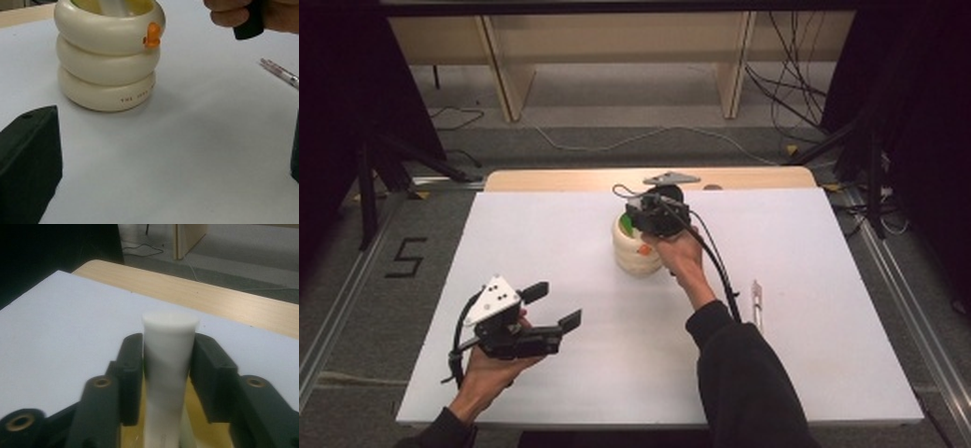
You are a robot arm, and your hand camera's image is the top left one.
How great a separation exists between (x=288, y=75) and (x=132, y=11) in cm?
22.7

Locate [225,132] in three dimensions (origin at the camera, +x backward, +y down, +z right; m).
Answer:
(-0.311, 0.021, 0.077)

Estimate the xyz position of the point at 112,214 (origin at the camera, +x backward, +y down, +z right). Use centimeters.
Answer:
(-22.5, 7.4, -2.7)

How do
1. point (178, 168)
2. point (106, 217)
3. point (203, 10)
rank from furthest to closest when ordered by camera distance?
point (203, 10) > point (178, 168) > point (106, 217)

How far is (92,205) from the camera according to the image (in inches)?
9.01

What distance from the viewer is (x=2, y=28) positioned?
41.3 cm

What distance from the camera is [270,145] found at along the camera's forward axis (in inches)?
12.00

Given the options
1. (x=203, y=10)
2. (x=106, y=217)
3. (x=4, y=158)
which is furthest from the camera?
(x=203, y=10)

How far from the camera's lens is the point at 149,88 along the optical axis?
31.4cm

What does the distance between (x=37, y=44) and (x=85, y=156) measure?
20.1 centimetres

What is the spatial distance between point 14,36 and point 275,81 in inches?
13.72

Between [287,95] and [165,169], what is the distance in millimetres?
208

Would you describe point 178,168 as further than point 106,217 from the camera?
Yes

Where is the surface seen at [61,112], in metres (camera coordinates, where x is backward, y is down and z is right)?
(-0.301, 0.001, -0.086)

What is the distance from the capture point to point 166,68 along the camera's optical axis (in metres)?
0.389

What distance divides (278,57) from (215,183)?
27.7 cm

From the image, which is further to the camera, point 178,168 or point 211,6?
point 178,168

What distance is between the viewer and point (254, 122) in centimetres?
33.0

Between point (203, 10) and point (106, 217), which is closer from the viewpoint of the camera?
point (106, 217)

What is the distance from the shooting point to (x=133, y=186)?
24.6cm

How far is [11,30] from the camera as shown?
41.2cm

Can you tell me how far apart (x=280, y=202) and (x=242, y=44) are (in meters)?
0.286

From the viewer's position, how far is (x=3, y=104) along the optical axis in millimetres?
299
